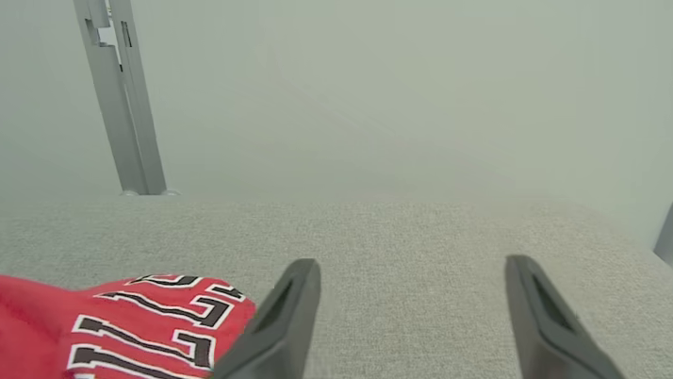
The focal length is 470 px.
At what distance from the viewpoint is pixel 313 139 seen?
2.619 ft

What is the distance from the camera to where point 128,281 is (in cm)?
27.6

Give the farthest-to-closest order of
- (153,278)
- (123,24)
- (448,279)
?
1. (123,24)
2. (448,279)
3. (153,278)

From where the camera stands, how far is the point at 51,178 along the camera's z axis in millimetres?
829

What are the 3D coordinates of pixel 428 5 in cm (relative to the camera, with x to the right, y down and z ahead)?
(13.9, -27.5, 71.4)

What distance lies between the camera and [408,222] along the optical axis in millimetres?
446

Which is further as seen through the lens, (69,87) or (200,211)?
(69,87)

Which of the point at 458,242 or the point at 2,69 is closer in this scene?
the point at 458,242

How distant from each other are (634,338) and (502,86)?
1.777ft

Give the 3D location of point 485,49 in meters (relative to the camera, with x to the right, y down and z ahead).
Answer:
(0.237, -0.221, 0.737)

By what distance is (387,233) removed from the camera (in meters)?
0.422

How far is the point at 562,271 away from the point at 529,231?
0.072 meters

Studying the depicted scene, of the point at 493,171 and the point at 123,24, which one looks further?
the point at 493,171

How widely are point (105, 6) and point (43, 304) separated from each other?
0.620 m

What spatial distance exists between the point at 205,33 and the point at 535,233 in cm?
56.0

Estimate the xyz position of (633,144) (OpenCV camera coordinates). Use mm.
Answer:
(536, -83, 793)

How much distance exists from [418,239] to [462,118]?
16.81 inches

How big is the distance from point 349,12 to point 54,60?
1.458ft

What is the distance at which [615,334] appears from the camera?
0.297 metres

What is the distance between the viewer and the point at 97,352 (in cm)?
20.3

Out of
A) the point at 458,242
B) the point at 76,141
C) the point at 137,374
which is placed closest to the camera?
the point at 137,374

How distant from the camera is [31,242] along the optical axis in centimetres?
40.5

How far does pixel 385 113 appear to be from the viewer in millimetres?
779
